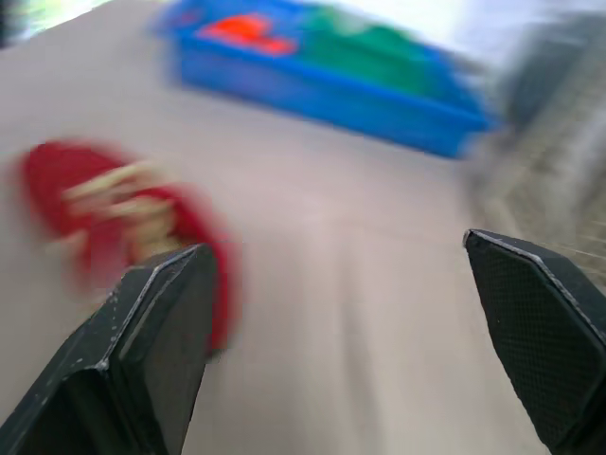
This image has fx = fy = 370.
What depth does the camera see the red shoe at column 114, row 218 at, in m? Roughly 0.165 m
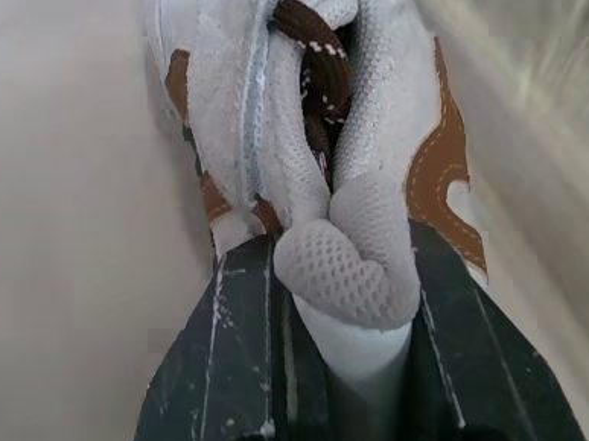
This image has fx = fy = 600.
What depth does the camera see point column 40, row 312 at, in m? Roughly 0.109 m
